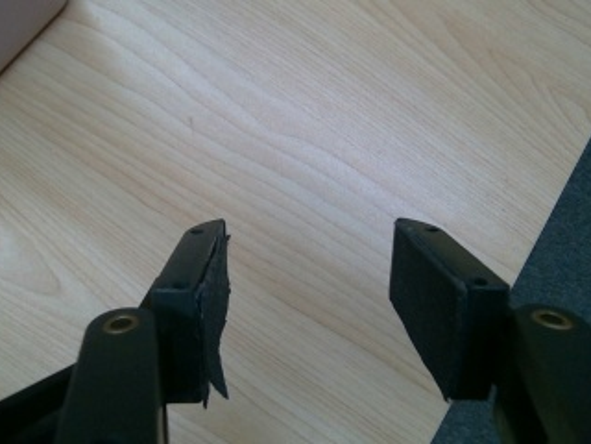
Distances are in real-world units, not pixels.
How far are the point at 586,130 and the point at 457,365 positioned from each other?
21.7 centimetres

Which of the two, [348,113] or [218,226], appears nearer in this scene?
[218,226]

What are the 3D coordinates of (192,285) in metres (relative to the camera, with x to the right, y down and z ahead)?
(-0.019, 0.012, 0.072)

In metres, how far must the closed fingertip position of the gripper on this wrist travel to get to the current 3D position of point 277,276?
0.08

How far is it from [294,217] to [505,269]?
11.0cm

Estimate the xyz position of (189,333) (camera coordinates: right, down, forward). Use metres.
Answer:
(-0.019, 0.020, 0.072)

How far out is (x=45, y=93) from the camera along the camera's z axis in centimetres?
19.4

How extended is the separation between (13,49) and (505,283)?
0.23 meters

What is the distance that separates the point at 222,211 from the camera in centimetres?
19.5

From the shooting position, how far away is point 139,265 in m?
0.18

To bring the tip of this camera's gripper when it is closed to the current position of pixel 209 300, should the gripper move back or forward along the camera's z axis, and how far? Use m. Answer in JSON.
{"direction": "back", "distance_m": 0.034}

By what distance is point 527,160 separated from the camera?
0.725 ft

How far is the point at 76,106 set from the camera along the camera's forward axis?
195 millimetres

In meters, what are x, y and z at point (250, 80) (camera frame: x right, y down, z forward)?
(-0.024, -0.074, 0.209)

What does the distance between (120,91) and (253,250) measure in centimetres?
10.6

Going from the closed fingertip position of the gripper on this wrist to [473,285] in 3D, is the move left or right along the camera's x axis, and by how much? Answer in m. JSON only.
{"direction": "right", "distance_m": 0.028}

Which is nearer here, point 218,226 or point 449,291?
point 449,291

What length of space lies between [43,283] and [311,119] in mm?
152

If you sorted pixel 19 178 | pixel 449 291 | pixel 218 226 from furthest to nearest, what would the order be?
1. pixel 19 178
2. pixel 218 226
3. pixel 449 291

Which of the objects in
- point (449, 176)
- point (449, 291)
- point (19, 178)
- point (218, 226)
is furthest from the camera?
point (449, 176)

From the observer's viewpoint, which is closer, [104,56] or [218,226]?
[218,226]

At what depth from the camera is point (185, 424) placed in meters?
0.17

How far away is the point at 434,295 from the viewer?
82 mm

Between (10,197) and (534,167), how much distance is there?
267mm

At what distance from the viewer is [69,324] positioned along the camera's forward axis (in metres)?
0.18

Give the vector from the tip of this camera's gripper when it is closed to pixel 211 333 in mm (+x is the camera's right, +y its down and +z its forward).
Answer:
(-20, 15, -35)

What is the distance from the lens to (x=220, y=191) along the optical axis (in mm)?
197
